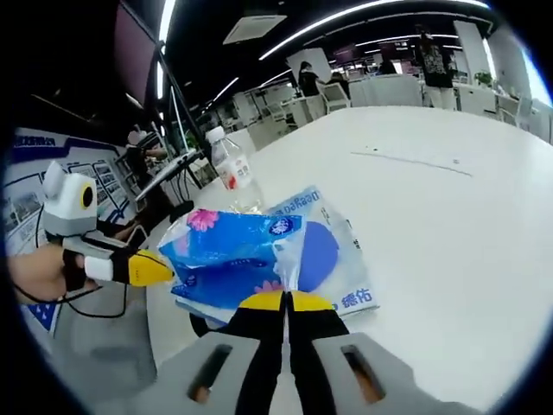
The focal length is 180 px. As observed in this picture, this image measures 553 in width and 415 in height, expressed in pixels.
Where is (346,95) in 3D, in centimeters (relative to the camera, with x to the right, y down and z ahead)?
(94.3, -177.2, 228.3)

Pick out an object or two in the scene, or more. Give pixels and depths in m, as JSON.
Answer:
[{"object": "flat packet", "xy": [333, 259], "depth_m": 0.194}]

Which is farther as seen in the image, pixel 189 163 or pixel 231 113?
pixel 231 113

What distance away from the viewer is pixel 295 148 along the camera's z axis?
23.46 inches

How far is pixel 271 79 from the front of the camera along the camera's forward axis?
465.0 cm

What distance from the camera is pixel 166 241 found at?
0.158 m

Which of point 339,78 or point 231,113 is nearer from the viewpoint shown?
point 339,78

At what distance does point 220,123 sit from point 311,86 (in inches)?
137.65

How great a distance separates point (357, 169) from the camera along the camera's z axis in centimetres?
34.4

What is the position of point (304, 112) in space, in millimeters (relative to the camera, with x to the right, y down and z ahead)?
(456, -2249, 3745)

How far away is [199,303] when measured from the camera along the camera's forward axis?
0.144m

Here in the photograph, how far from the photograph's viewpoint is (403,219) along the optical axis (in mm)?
206

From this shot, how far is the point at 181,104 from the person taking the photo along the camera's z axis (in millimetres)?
534

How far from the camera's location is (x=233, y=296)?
141 millimetres

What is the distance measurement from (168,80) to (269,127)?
479.6 centimetres

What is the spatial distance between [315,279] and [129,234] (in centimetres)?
178.0

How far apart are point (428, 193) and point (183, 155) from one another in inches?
26.37

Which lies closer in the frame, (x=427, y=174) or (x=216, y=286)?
(x=216, y=286)
